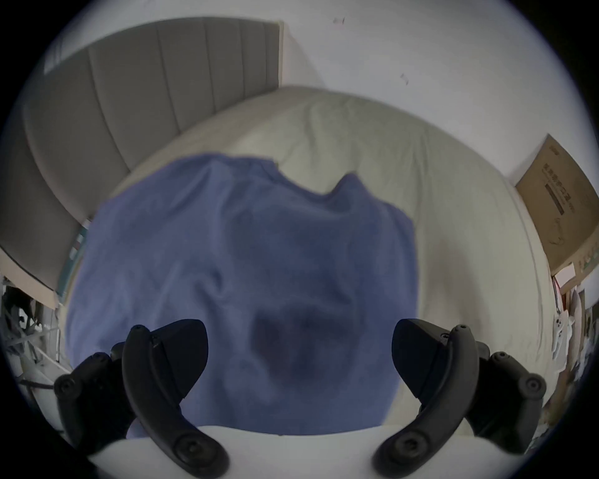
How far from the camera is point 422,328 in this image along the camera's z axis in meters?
0.062

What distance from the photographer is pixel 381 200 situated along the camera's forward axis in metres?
0.216

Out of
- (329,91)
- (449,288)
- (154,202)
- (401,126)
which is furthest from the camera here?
(329,91)

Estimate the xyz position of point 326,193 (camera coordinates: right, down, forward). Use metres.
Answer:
(0.033, -0.058, 0.215)

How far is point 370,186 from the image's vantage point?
232mm

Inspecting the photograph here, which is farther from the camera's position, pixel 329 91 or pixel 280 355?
pixel 329 91

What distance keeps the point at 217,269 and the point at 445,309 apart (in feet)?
0.786

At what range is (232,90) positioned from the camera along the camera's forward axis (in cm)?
41.9

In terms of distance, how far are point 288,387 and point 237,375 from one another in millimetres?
41

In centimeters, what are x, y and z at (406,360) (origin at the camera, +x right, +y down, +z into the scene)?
(5.3, 5.9, 6.4)

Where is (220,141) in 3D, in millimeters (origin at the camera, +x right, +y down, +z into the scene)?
(-155, -194, 290)

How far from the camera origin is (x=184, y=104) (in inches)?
11.84

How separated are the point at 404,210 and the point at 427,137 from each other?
0.449 metres

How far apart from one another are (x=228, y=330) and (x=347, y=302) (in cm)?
10.2

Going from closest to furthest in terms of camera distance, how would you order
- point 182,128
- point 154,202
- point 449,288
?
point 449,288
point 154,202
point 182,128

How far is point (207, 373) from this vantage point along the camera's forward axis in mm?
103

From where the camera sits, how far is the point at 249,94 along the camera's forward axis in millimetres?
498

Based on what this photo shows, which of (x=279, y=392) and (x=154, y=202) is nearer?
(x=279, y=392)

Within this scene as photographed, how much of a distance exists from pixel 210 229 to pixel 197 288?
2.52 inches

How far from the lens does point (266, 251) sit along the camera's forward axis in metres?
0.161

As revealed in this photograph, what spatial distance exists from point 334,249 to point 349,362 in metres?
0.101

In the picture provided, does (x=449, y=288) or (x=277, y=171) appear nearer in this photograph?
(x=449, y=288)

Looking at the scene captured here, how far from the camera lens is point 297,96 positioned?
505mm
